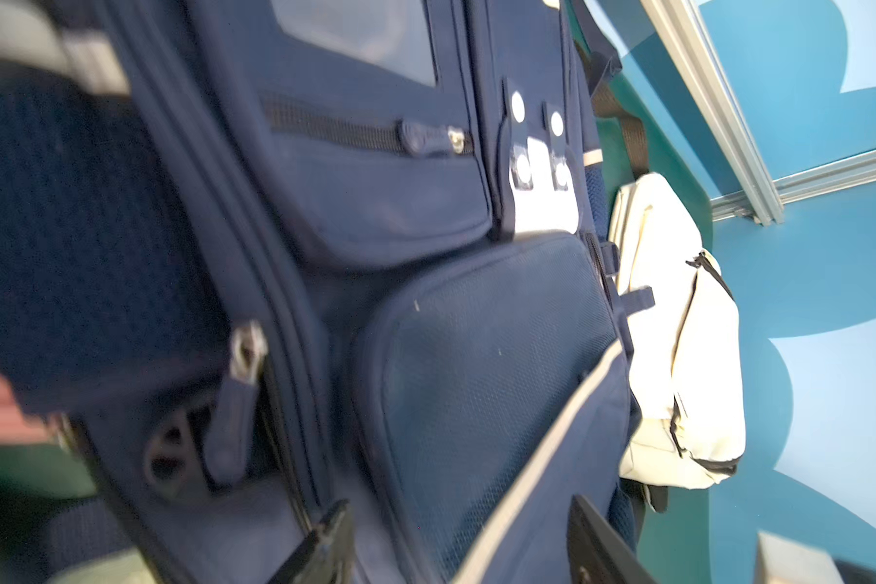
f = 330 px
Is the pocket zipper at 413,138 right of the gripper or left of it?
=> left
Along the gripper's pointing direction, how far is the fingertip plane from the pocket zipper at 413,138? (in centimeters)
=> 8.3 centimeters
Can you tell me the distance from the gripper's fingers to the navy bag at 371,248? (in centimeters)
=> 7.8 centimeters
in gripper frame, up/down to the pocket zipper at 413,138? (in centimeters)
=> up 8.3 centimeters
